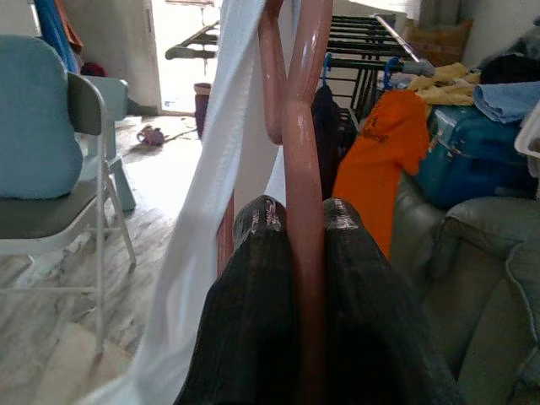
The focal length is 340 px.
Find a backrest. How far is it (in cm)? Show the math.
Pixel: (40, 151)
Endpoints: (41, 40), (41, 197)
Size in pixels = 197 - 40 = 157 px
Physical size: about 42.7 cm
Depth = focal length * physical size / size in pixels = 340 * 42.7 / 157 = 92.5 cm
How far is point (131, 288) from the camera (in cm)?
119.1
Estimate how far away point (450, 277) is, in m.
0.81
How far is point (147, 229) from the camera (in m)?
1.51
